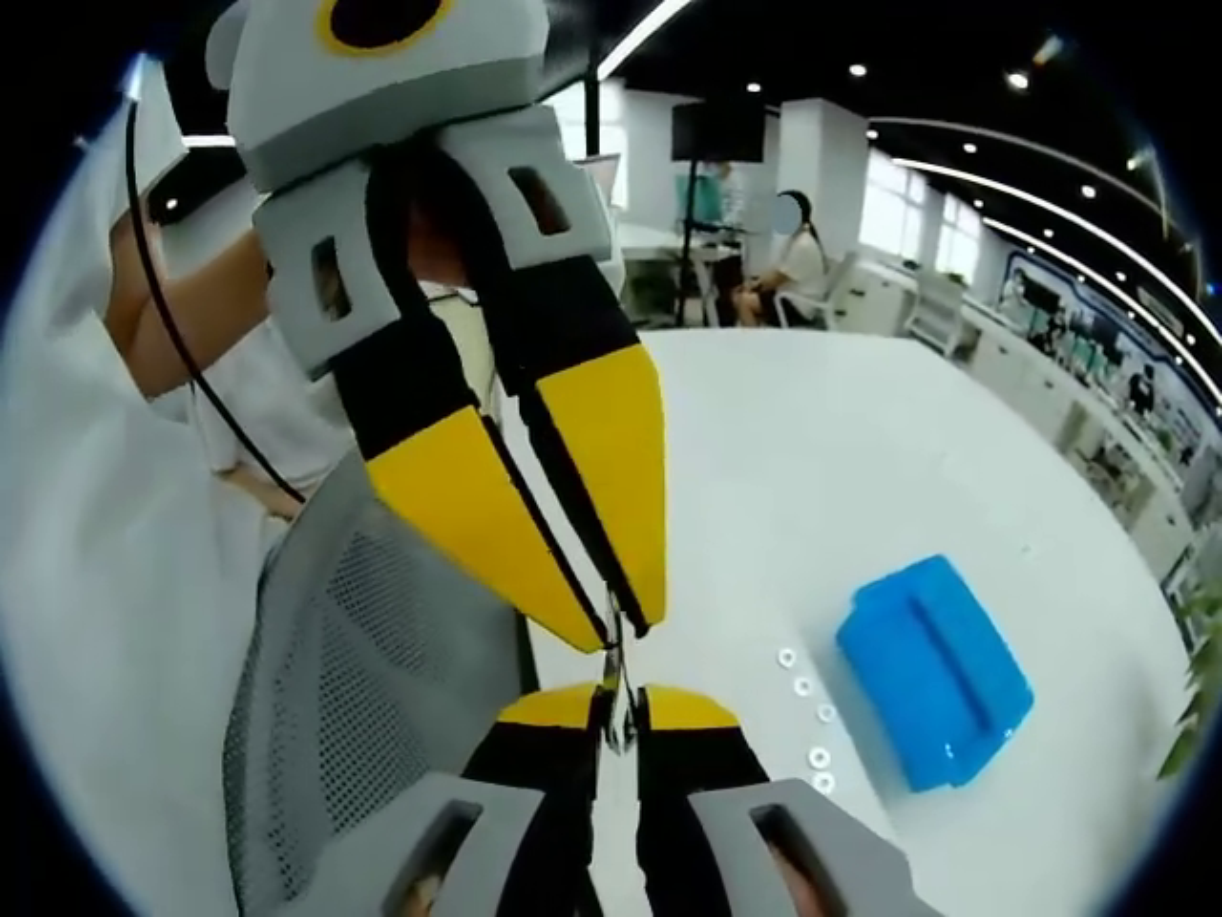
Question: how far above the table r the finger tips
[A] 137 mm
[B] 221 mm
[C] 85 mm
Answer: A

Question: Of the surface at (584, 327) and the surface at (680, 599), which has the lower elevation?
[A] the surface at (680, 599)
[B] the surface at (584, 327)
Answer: A

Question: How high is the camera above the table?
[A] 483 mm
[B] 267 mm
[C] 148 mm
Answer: B

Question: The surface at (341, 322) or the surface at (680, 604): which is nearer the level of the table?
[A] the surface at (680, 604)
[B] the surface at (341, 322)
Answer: A

